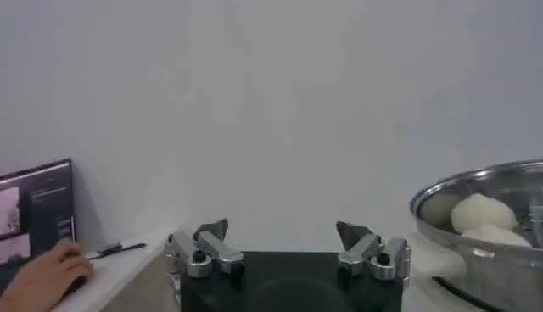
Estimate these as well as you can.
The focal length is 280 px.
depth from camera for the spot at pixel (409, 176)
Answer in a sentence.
It's 669 millimetres away.
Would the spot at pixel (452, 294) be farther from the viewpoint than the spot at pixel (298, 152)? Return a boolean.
False
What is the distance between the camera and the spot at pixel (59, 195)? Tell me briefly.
Close to 722 millimetres.
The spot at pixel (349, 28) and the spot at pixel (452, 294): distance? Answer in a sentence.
It comes to 563 millimetres.
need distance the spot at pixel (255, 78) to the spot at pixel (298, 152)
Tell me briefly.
approx 208 millimetres
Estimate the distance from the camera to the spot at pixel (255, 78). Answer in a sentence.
It's 684 millimetres away.
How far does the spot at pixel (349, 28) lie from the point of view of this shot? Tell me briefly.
Estimated at 647 millimetres.
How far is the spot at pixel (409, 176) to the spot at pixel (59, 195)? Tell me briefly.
approx 884 millimetres
